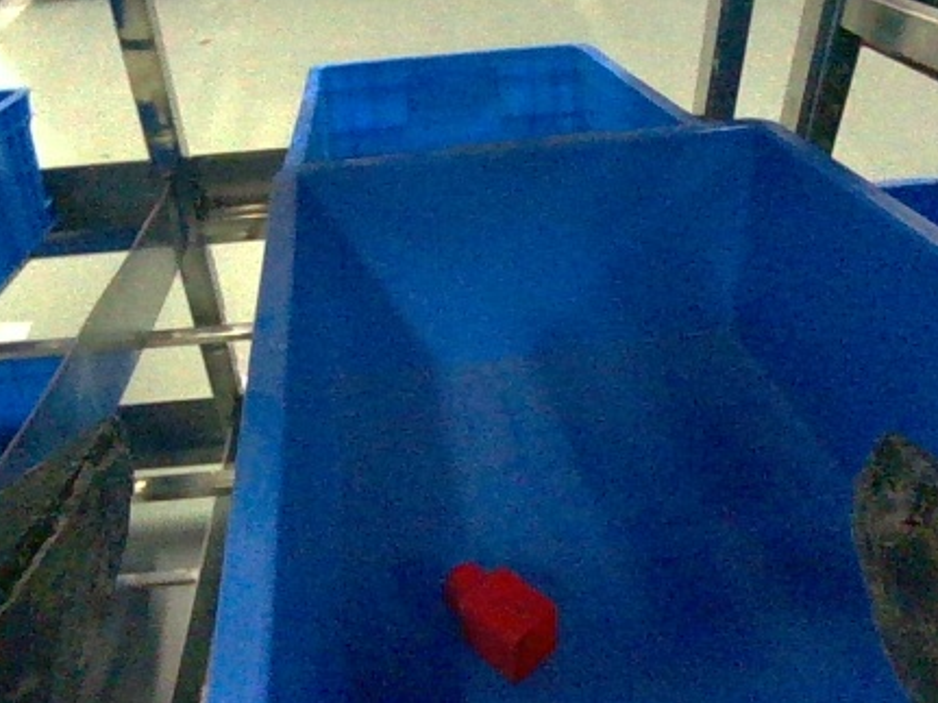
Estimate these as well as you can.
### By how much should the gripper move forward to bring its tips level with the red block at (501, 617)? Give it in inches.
Close to 7.6 inches.

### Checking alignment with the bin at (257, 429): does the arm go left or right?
I'm going with left.

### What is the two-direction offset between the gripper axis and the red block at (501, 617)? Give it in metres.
It's 0.033 metres to the right and 0.286 metres down in the gripper's frame.

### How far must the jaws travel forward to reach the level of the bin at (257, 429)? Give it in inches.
Something like 7.2 inches.

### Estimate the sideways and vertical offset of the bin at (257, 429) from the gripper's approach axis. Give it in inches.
The in-plane displacement from the gripper axis to the bin at (257, 429) amounts to 2.8 inches to the left and 6.3 inches down.

